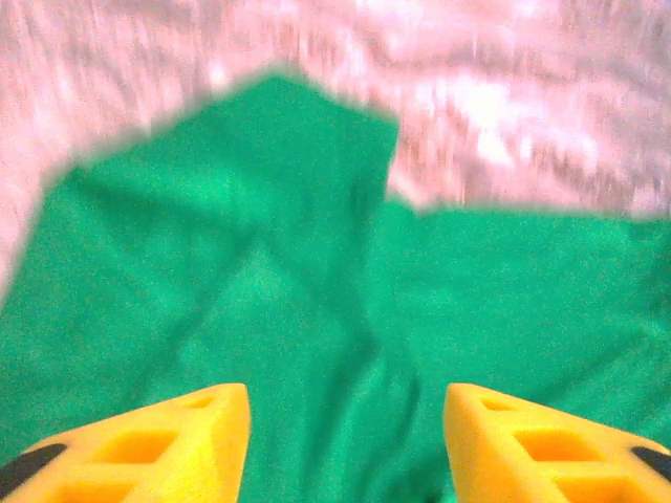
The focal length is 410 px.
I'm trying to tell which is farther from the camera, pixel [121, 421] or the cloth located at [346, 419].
the cloth located at [346, 419]
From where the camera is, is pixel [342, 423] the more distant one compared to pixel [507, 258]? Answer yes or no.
no
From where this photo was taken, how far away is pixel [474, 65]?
approx. 13.4 inches
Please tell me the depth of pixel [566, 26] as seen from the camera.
approx. 15.0 inches
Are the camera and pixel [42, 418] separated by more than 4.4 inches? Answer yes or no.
yes
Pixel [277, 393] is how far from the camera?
approx. 9.8 inches
